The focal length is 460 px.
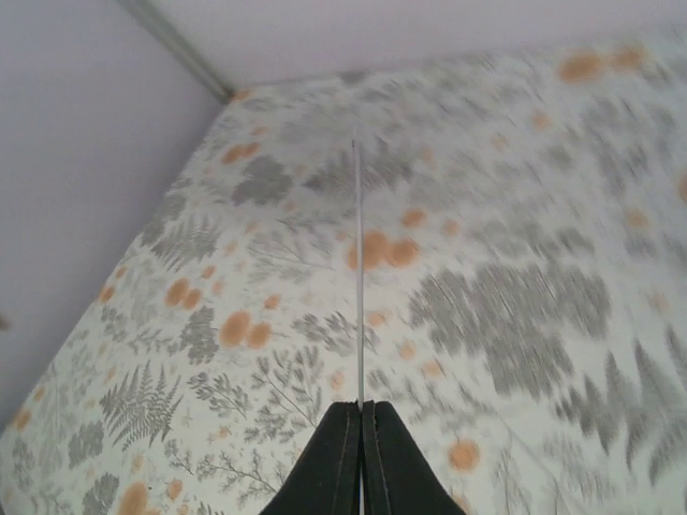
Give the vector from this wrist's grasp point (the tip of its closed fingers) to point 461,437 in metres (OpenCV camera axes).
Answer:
(0.077, 0.090, 0.219)

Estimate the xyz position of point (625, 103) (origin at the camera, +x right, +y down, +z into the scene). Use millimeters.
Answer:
(237, -129, 377)

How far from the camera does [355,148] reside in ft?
1.815

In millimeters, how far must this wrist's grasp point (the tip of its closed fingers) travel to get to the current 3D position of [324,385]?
317

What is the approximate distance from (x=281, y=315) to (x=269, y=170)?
243mm

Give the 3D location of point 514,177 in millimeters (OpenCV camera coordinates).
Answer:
(151, -70, 402)

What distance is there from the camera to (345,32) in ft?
1.953

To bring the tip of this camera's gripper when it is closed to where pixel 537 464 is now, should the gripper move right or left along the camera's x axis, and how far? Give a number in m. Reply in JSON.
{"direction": "right", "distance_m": 0.116}

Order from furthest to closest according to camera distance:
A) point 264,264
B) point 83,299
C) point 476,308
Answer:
point 83,299, point 264,264, point 476,308

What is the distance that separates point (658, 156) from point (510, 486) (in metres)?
0.263

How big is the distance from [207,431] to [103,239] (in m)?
0.458

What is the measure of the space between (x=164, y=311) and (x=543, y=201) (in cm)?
47.2

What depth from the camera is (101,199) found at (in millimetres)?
755

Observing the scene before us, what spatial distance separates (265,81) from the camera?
2.581 ft

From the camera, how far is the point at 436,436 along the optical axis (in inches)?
12.77

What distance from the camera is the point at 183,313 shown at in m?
0.576

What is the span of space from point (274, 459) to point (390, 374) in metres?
0.125

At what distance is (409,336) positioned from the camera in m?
0.379

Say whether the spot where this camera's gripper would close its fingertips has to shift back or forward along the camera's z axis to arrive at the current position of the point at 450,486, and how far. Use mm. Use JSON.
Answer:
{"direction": "forward", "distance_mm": 207}

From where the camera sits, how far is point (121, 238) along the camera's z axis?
788 mm

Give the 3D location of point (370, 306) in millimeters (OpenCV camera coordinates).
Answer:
(25, 44, 418)

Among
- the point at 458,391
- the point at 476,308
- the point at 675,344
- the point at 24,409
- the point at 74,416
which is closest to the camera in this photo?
the point at 675,344

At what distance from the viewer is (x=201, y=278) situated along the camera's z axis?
1.946ft

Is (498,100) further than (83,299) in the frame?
No

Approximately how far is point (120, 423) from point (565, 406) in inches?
18.80

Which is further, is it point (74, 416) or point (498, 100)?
point (74, 416)
